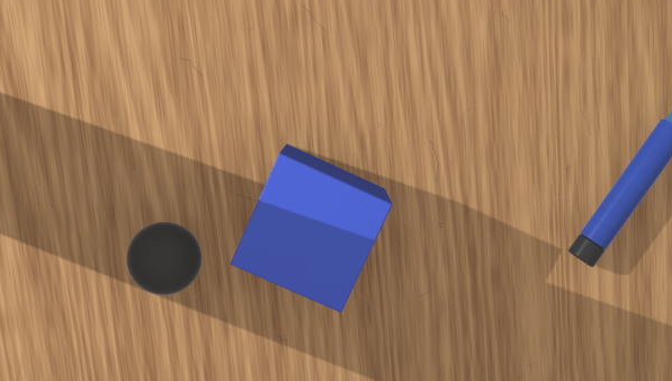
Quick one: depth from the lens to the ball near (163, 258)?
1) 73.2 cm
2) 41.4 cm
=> 2
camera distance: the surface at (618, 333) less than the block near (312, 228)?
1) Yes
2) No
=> 2
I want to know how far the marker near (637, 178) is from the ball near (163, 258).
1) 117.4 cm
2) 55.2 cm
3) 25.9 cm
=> 3
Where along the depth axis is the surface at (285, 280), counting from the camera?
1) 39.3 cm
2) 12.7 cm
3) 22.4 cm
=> 1
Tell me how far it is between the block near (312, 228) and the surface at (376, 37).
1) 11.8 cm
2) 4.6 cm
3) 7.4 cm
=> 1
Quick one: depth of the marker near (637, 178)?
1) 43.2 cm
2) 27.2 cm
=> 1
